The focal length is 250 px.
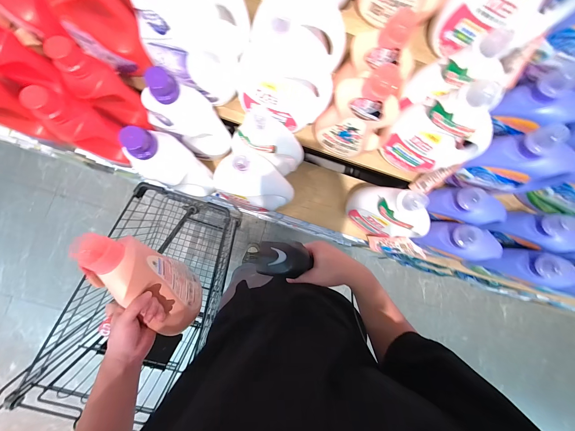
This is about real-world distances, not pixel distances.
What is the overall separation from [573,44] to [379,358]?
2.571 feet

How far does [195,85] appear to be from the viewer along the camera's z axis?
2.052 ft

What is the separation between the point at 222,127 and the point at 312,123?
24.4cm

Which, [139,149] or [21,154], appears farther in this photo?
[21,154]

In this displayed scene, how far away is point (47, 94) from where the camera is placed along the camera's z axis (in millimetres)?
503

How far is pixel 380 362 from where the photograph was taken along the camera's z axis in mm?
419

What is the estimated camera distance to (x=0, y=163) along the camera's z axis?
4.984 ft

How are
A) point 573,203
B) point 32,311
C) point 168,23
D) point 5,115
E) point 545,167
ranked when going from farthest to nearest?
point 32,311, point 573,203, point 5,115, point 545,167, point 168,23

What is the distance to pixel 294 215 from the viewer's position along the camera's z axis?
88.9 cm

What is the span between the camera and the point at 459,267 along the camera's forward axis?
92.5cm

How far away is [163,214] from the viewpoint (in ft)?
3.47

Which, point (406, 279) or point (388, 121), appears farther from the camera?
point (406, 279)

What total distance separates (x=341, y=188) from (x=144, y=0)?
0.69 m

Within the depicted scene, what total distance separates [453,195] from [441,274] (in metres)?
0.95

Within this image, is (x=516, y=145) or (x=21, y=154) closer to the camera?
(x=516, y=145)

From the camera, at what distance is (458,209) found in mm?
661

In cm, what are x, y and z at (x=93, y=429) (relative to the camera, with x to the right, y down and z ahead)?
(-28.6, 31.6, 36.5)

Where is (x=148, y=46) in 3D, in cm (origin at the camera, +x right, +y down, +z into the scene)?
(-31.2, -37.7, 55.4)

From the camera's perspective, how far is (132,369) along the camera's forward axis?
43.1 centimetres

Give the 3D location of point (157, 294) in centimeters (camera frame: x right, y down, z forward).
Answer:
(-26.4, 16.0, 50.5)

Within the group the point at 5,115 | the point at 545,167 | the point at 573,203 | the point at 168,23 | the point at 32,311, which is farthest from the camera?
the point at 32,311

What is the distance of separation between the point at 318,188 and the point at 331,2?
0.49 meters

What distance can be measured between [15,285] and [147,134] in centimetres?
177.4
